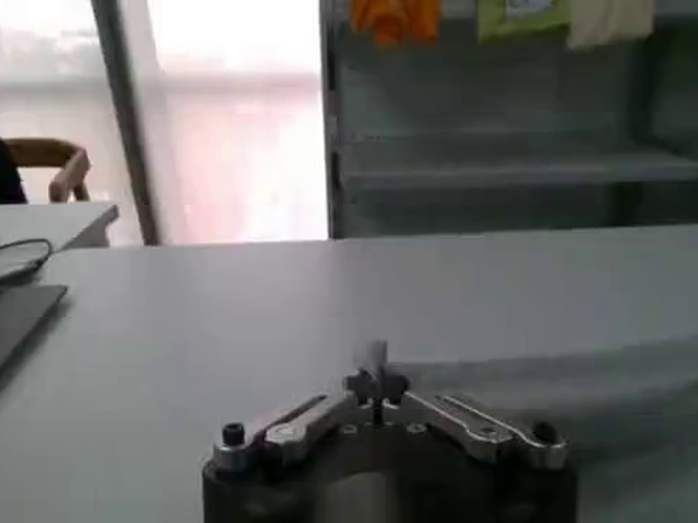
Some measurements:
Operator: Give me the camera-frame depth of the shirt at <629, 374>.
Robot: Roughly 1.1 ft from the viewpoint.
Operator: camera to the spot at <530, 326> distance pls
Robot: Maybe 1.3 ft.
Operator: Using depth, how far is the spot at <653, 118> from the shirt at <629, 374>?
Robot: 4.3 ft or so.
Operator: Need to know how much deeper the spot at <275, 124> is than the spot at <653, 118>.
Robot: The spot at <275, 124> is farther by 0.8 ft.
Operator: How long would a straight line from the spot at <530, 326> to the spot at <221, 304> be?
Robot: About 0.9 ft, straight-line.
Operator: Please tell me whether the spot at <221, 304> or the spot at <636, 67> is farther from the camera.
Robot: I'd go with the spot at <636, 67>.
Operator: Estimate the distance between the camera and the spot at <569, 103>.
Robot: It's about 4.6 ft away.
